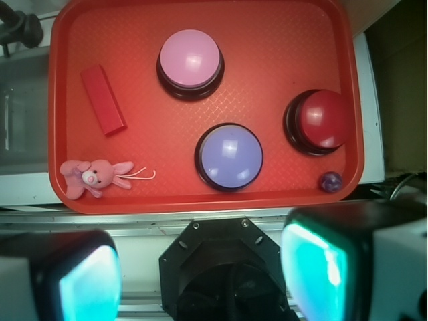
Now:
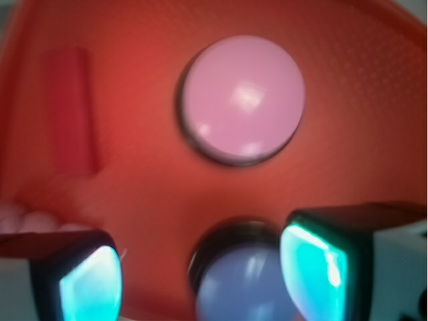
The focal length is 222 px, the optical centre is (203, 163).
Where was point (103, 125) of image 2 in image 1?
[123, 103]
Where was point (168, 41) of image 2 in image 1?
[146, 51]
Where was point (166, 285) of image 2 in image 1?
[184, 182]
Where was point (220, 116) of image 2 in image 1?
[183, 73]
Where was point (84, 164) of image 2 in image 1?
[119, 124]
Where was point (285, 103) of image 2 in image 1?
[212, 58]
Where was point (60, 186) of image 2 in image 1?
[106, 144]
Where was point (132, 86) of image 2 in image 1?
[133, 79]
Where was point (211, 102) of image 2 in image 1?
[177, 68]
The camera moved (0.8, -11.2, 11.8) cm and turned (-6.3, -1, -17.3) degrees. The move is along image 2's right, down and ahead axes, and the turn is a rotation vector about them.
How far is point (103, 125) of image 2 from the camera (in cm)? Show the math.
Same point in image 1: (123, 103)
Lens distortion: small
With the camera's turn undone = (123, 103) rotated by (6.3, 1, 17.3) degrees = (150, 55)
Parallax in y = 55 − 125 = -70 px
Pixels from centre = 55 − 163 = -108 px
Depth = (focal length × move down − pixels from centre × move ahead) / parallax = (222 × (-11.2) − (-108) × 11.8) / (-70) = (-2486.4 − (-1274.4)) / (-70) = -1212 / (-70) = 17.3 cm
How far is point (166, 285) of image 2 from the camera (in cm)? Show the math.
Same point in image 1: (184, 182)
Lens distortion: small
With the camera's turn undone = (184, 182) rotated by (6.3, 1, 17.3) degrees = (187, 152)
Parallax in y = 152 − 285 = -133 px
Pixels from centre = 152 − 163 = -11 px
Depth = (focal length × move down − pixels from centre × move ahead) / parallax = (222 × (-11.2) − (-11) × 11.8) / (-133) = (-2486.4 − (-129.8)) / (-133) = -2356.6 / (-133) = 17.7 cm
